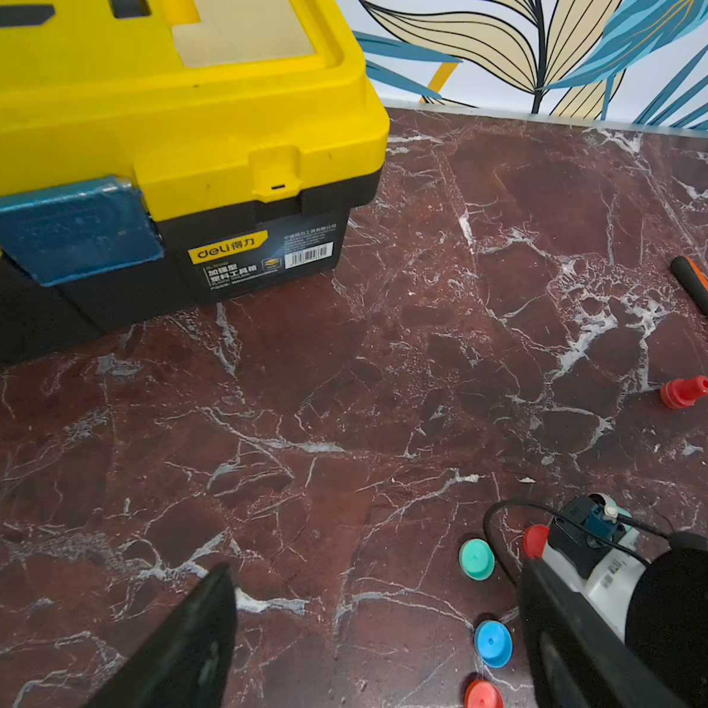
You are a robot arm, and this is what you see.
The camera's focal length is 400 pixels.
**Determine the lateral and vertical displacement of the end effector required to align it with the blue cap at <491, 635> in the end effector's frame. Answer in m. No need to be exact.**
right: 0.08 and down: 0.22

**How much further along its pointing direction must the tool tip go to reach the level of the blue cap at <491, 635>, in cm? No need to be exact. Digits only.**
11

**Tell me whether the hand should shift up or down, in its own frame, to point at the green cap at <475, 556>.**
down

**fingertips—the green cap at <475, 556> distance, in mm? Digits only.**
247

